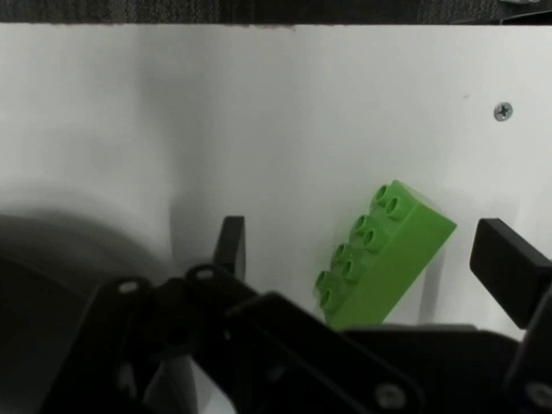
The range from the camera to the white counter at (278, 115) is 184 mm.
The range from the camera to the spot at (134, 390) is 85 mm.
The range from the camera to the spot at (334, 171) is 191 mm.
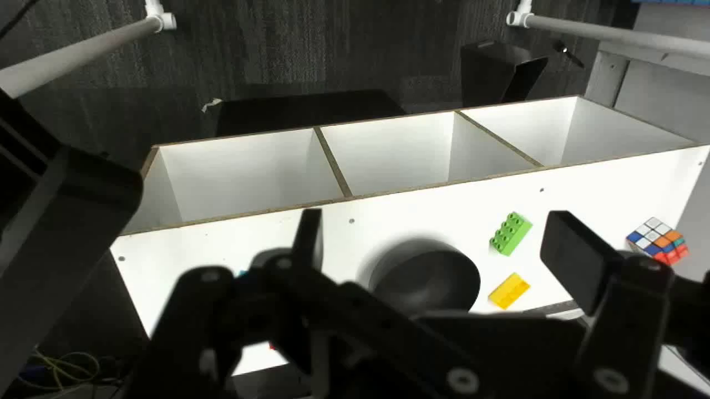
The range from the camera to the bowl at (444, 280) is 627 mm.
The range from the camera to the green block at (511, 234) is 672 mm.
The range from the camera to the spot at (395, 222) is 611 mm.
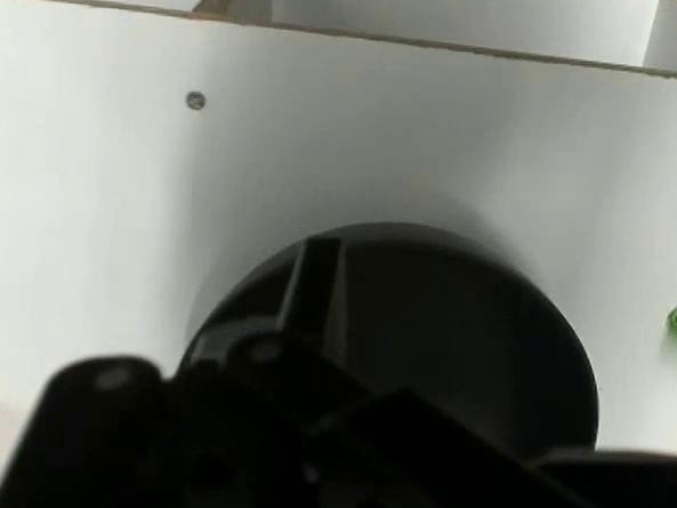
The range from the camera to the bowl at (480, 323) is 348 mm.
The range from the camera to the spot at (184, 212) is 366 mm.
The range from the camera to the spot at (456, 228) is 366 mm.
